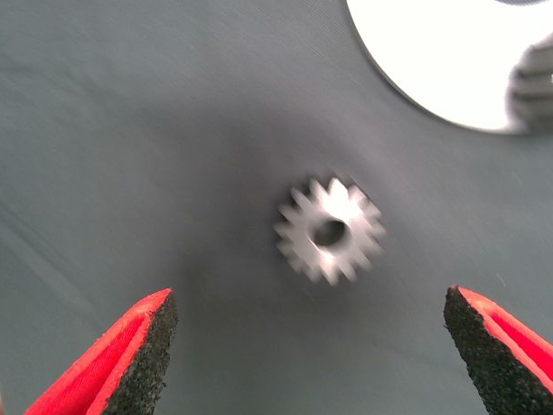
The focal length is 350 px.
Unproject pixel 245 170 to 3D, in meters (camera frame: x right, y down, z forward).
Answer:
(-0.014, -0.016, 0.154)

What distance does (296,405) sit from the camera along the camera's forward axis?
0.616 feet

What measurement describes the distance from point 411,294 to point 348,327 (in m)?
0.035

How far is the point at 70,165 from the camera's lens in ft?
0.517

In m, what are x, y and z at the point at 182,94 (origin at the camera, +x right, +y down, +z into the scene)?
(-0.039, -0.047, 0.146)

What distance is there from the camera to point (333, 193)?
5.21 inches

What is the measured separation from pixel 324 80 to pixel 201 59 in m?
0.051

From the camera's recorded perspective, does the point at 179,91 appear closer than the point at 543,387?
No

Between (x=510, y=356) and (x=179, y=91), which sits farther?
(x=179, y=91)

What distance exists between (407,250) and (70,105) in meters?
0.163

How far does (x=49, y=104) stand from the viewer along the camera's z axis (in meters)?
0.150

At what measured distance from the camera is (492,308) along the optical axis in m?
0.080

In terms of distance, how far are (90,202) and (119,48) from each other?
69mm

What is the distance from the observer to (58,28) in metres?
0.142

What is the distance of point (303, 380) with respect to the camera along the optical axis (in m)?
0.183

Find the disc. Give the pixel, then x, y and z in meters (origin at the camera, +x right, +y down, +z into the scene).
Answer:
[433,56], at (0.060, -0.058, 0.134)

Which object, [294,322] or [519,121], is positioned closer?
[519,121]

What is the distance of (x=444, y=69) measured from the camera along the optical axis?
0.135m
